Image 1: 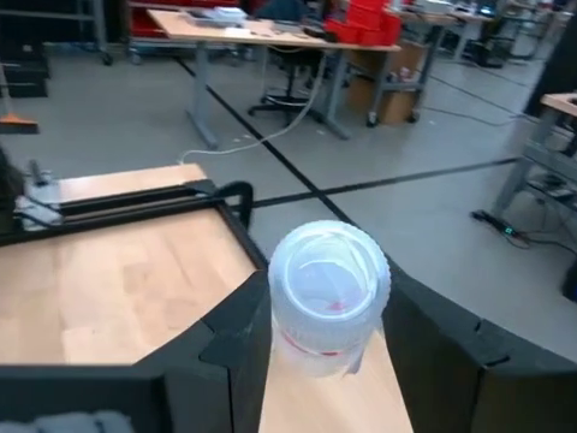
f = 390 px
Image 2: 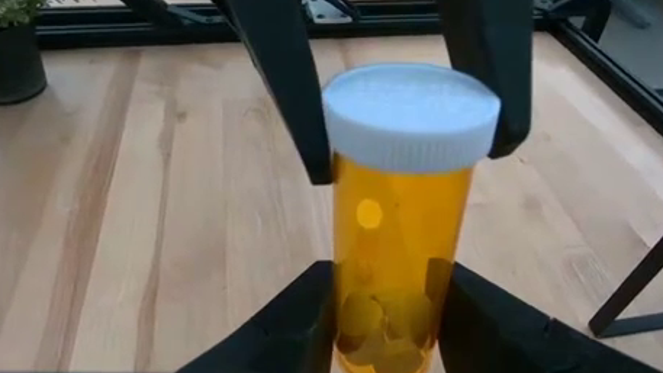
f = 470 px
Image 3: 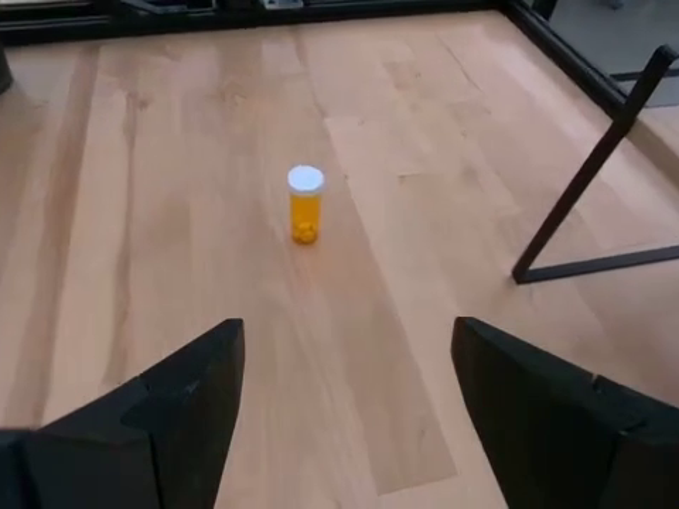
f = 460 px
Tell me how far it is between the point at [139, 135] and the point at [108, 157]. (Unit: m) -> 0.04
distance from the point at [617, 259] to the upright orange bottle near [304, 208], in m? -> 0.25
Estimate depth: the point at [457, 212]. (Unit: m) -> 0.40
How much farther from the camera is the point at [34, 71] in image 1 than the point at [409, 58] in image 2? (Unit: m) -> 2.55
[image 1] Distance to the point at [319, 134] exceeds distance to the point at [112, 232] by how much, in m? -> 2.63
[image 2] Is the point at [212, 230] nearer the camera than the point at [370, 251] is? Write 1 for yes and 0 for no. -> 0
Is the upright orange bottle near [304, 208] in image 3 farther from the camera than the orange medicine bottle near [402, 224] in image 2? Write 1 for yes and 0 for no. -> 1
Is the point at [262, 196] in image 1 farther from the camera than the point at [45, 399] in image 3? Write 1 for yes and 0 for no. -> 1
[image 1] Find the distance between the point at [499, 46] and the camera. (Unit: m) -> 5.80
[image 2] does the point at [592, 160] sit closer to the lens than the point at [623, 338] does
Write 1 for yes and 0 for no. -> 0
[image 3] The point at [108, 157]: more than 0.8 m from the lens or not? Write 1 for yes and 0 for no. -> 0
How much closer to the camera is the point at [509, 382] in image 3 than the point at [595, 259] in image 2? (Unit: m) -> 0.27
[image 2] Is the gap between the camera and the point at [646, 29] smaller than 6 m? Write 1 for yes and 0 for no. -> 1
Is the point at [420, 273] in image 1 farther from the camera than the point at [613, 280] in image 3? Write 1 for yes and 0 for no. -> 1
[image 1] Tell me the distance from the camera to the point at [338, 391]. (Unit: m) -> 0.51
